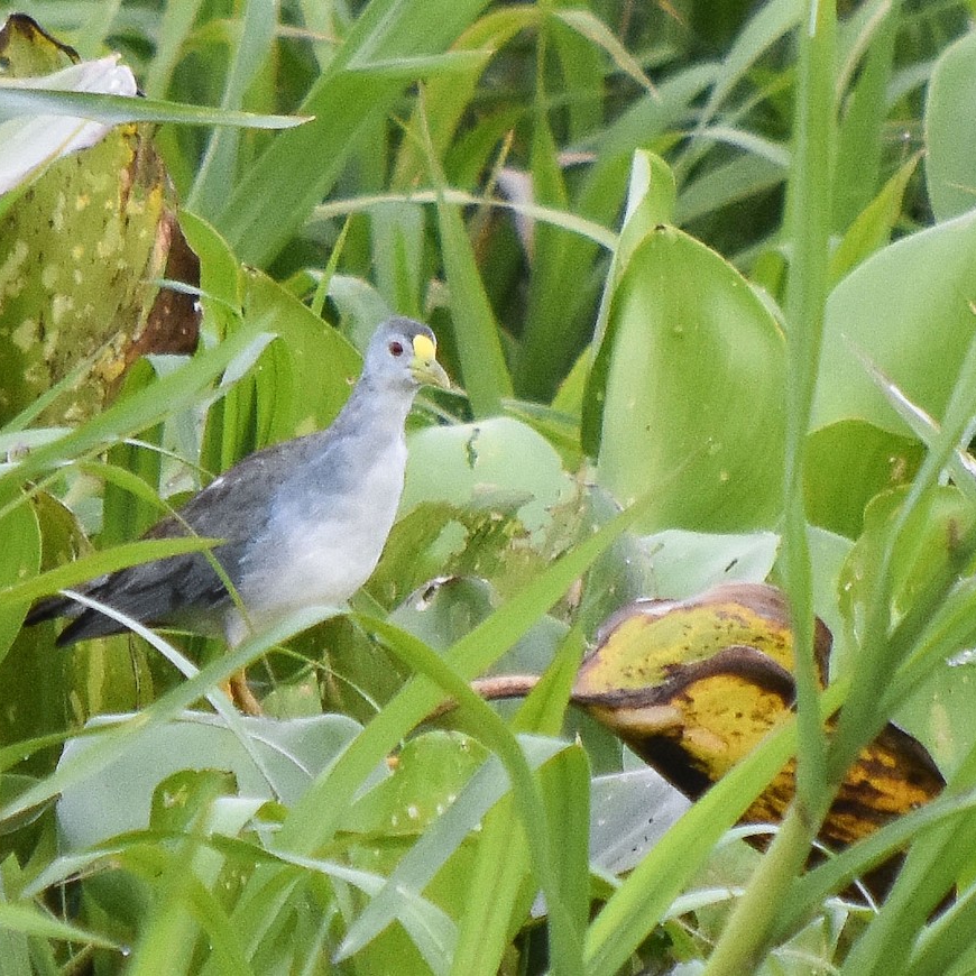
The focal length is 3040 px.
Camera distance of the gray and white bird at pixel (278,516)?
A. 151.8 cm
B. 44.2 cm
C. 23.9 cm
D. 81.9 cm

A.

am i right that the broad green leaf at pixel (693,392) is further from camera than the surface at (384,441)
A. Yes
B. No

B.

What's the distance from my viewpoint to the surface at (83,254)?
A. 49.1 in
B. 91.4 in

A.

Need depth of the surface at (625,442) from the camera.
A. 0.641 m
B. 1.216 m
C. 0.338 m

B.

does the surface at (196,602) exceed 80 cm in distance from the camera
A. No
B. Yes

B.

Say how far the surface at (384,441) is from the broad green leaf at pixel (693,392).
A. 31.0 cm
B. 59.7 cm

A.

